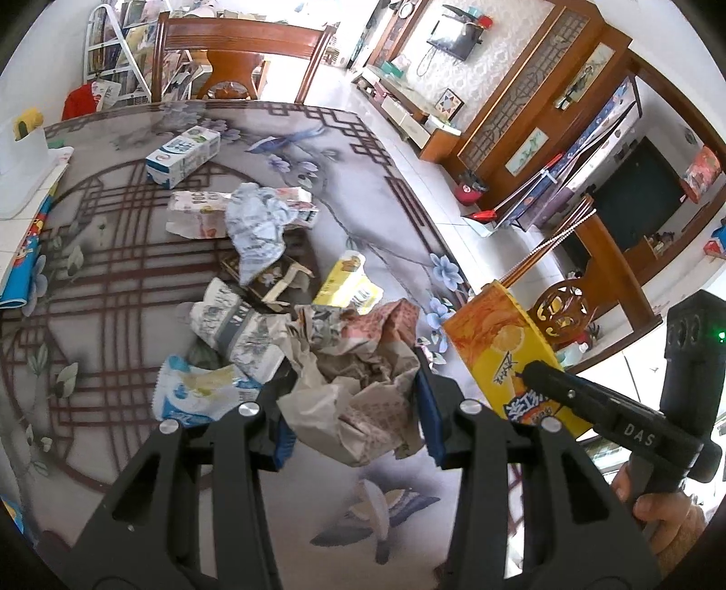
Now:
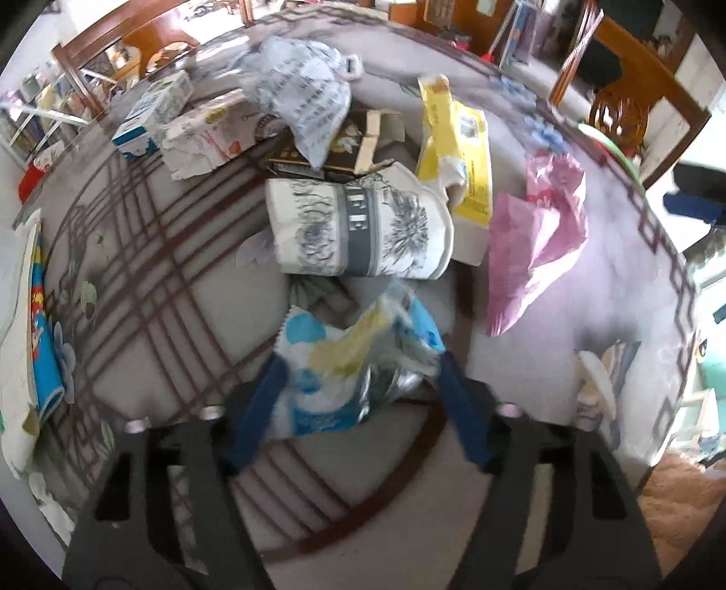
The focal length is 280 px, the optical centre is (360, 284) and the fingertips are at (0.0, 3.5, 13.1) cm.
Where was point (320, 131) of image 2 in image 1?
[252, 266]
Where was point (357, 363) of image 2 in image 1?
[213, 390]
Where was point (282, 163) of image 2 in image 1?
[228, 267]
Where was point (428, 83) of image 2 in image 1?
[344, 259]
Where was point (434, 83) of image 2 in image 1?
[348, 260]
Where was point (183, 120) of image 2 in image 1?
[188, 200]
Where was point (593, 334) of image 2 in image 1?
[384, 474]
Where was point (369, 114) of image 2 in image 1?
[292, 266]
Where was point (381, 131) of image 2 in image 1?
[294, 280]
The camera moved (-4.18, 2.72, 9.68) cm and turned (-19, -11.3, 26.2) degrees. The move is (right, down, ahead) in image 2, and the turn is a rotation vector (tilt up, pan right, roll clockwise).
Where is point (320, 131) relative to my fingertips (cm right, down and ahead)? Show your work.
Match in image 1: (252, 266)
Lens distortion: too large to triangulate
Depth ~ 13.7 cm
Right of the camera ~ -2.3 cm
Down from the camera ~ -8.5 cm
Offset = (right, down, depth) - fingertips = (-2.3, -8.5, 13.7) - (0.0, 3.5, 13.1) = (-2.3, -12.0, 0.6) cm
Between the fingers? no
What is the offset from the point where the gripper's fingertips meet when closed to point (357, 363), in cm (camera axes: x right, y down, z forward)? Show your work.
Match in image 1: (213, 390)
Lens distortion: too large to triangulate
Depth ~ 10.8 cm
Right of the camera = (x - centre x) * depth / focal length = (357 - 360) * 10.8 / 280 = -0.1 cm
Down from the camera = (y - centre y) * depth / focal length = (363 - 284) * 10.8 / 280 = 3.0 cm
Offset = (right, down, depth) - fingertips = (-0.1, 3.0, 10.8) - (0.0, 3.5, 13.1) = (-0.1, -0.5, -2.3) cm
Between the fingers? yes
